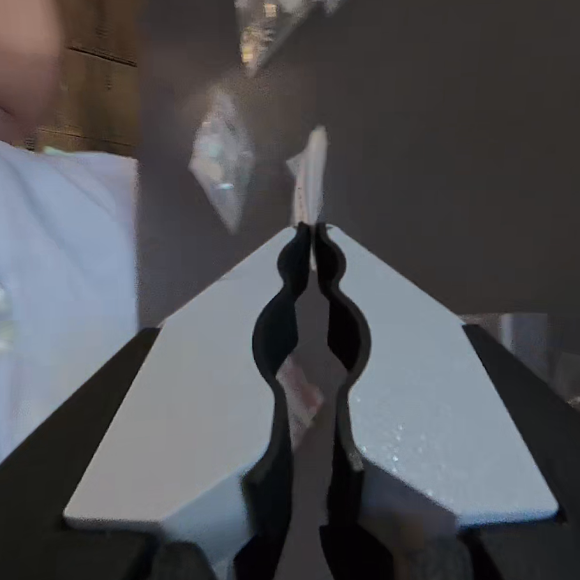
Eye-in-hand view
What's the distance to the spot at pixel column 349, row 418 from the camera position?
0.078 metres
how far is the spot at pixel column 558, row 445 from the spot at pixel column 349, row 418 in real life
0.030 metres
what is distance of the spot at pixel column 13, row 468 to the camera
0.074 metres
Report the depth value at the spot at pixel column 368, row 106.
0.173 metres
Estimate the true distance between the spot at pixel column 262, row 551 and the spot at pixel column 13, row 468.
0.156 metres
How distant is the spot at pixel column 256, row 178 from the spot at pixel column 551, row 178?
0.129 metres
